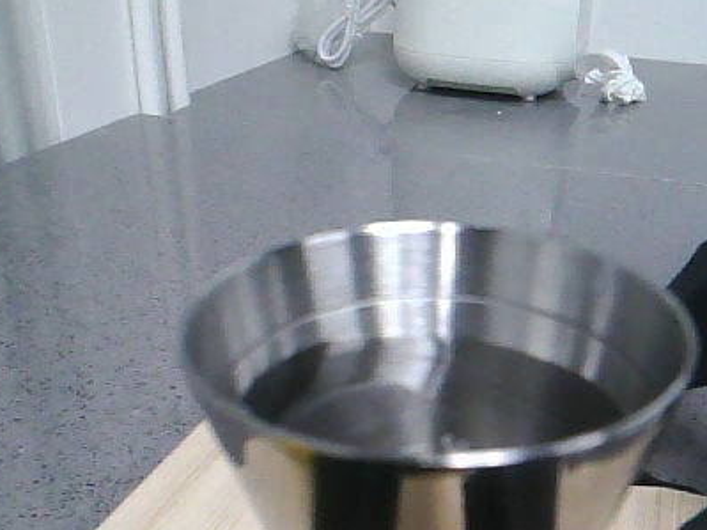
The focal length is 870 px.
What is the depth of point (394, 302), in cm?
10.2
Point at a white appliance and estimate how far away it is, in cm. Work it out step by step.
Location: (504, 45)
Opposite edges: (394, 47), (576, 47)
Size in pixels = 576 - 394 = 182 px
Physical size ~ 20.0 cm
Distance from the camera = focal length * physical size / size in pixels = 870 * 20.0 / 182 = 95.6 cm
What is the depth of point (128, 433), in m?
0.37
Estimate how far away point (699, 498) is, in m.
0.32
